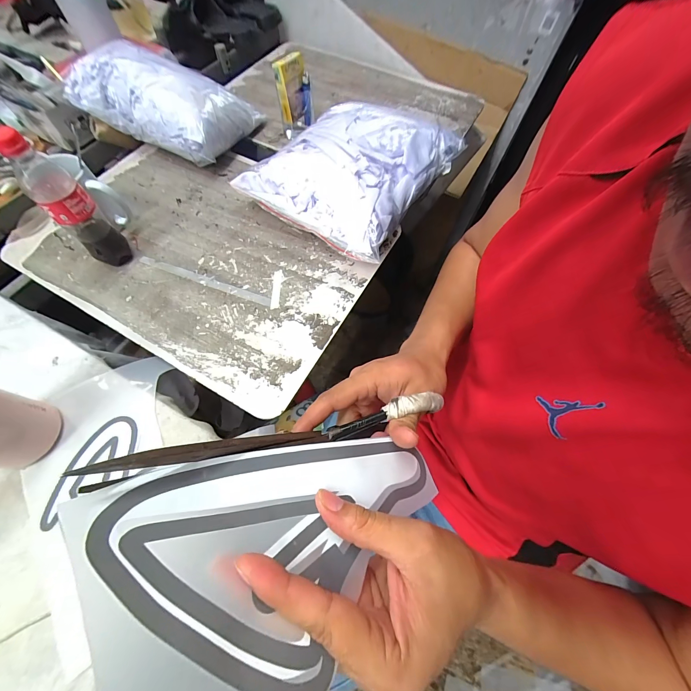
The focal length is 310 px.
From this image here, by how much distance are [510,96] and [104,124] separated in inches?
39.64

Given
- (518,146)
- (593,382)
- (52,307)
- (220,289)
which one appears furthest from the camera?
(518,146)

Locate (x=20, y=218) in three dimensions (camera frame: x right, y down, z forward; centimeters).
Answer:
(-58.3, -22.8, 54.9)

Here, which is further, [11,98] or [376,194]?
[11,98]

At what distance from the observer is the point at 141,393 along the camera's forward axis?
0.408 m

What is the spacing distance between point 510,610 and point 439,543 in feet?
0.264

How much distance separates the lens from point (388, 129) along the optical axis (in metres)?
0.529

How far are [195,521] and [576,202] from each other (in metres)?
0.308

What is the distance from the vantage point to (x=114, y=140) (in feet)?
1.946

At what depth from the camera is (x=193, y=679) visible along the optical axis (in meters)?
0.114

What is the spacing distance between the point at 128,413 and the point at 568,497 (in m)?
0.501

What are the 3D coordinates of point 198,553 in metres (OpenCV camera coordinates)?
(-0.068, 0.097, 0.142)

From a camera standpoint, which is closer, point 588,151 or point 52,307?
point 588,151

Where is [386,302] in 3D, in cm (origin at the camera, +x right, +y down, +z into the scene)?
(16.8, -17.6, 126.1)

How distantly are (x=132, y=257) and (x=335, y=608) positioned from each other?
0.558 meters

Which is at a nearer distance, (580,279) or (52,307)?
(580,279)

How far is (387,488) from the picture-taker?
8.34 inches

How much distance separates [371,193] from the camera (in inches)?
18.87

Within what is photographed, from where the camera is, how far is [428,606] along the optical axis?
0.152 meters

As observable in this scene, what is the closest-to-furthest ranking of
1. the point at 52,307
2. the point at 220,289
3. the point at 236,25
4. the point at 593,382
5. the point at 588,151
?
the point at 588,151 < the point at 593,382 < the point at 220,289 < the point at 52,307 < the point at 236,25

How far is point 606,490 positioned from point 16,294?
0.860m

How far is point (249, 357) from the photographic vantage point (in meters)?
0.429

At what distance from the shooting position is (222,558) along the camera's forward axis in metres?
0.147
